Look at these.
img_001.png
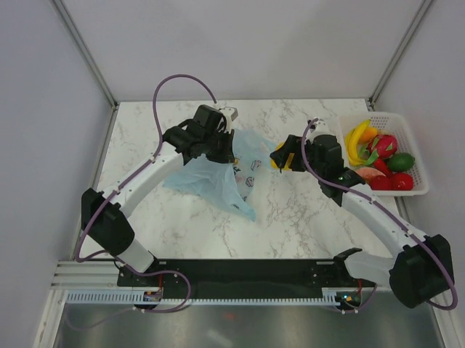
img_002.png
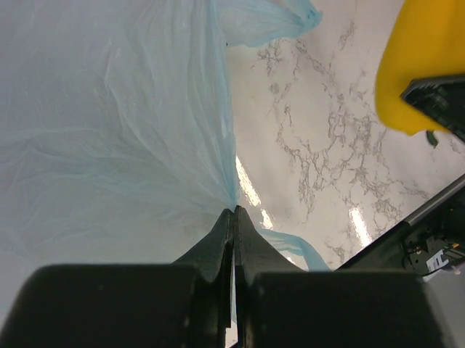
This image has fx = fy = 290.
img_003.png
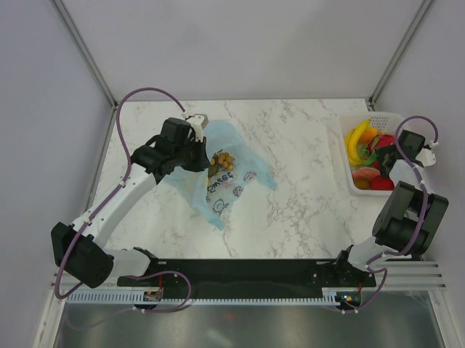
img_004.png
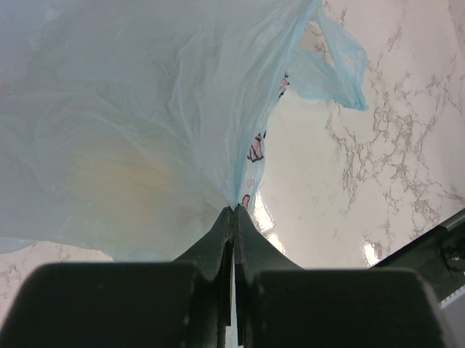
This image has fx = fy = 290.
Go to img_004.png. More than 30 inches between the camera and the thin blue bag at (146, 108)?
no
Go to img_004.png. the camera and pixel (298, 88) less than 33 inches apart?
yes
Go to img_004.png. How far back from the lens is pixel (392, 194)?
16.6 inches
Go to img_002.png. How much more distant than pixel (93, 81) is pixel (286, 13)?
1.8 inches
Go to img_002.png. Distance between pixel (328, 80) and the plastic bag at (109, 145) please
10.9 inches
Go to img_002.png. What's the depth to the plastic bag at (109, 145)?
11.8 inches
